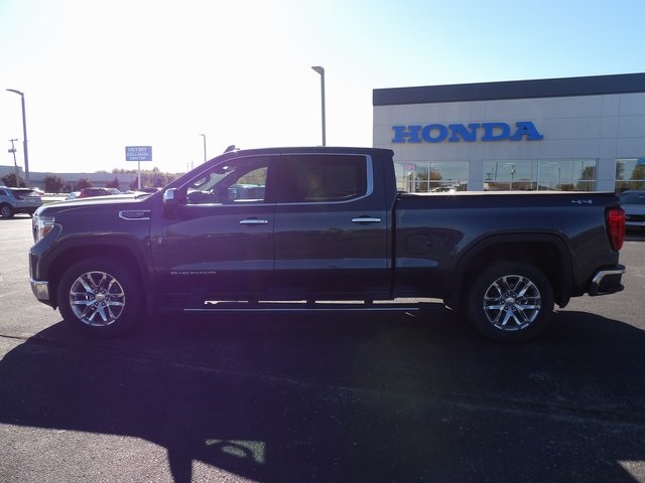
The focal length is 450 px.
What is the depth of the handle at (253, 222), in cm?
419.2
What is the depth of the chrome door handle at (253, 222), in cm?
419.2
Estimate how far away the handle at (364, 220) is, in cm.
416.3
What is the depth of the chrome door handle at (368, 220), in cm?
416.3
